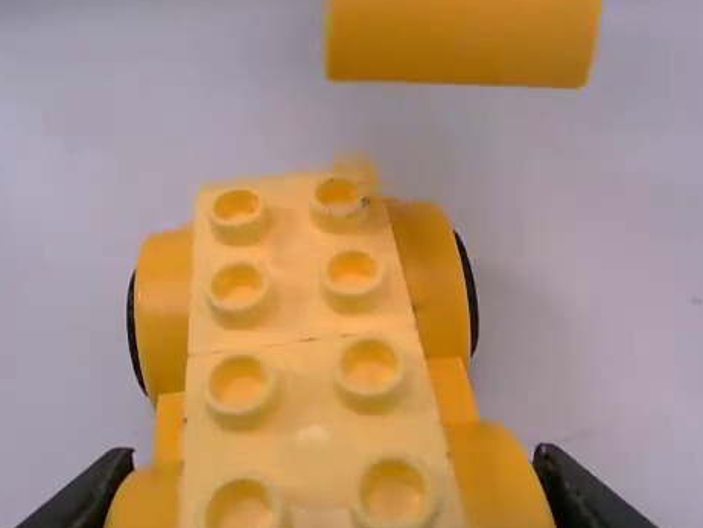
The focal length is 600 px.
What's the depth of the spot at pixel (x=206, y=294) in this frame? Roughly 85 mm.
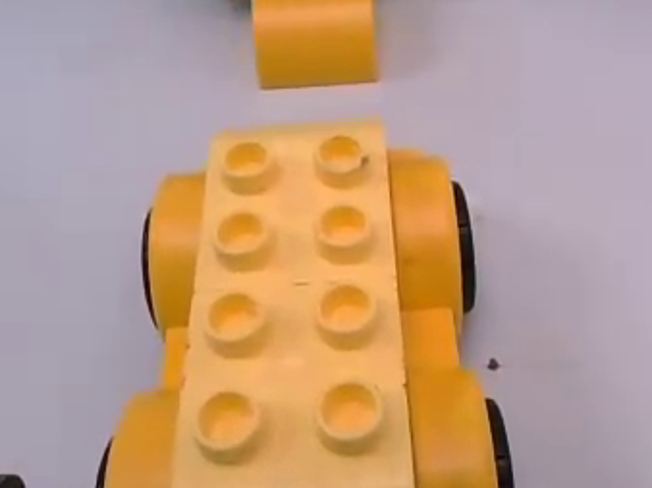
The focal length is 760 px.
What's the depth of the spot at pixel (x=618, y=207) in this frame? Roughly 171 mm.
